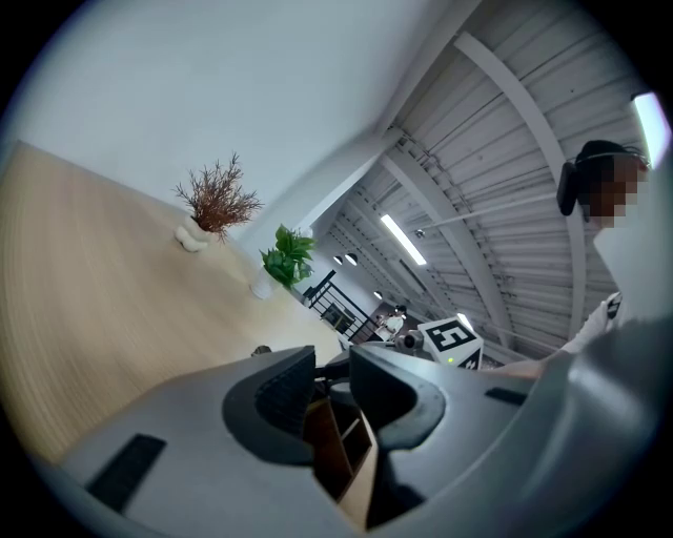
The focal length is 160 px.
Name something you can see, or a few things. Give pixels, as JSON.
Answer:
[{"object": "box", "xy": [328, 447]}]

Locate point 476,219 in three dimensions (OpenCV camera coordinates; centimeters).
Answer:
(194.2, -68.1, 170.6)

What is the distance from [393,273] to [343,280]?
55.83 inches

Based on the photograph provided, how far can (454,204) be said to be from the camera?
6.060 feet

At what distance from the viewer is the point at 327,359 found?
0.550m

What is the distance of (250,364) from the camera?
7.4cm

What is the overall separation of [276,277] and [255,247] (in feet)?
3.298

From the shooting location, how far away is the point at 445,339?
16.8 centimetres

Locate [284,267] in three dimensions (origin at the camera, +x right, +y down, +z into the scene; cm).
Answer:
(-17.2, -0.4, 52.1)

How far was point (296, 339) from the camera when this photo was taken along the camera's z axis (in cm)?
50.3

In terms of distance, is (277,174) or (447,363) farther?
(277,174)

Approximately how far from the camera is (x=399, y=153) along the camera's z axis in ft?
5.714

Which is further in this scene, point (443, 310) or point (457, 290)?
point (443, 310)

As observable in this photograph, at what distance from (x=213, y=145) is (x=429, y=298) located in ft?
16.396

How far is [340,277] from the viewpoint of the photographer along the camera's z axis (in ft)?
14.217

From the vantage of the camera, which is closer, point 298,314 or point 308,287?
point 298,314

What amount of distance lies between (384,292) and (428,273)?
4.393 ft

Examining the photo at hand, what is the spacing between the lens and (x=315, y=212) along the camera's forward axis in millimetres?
1615
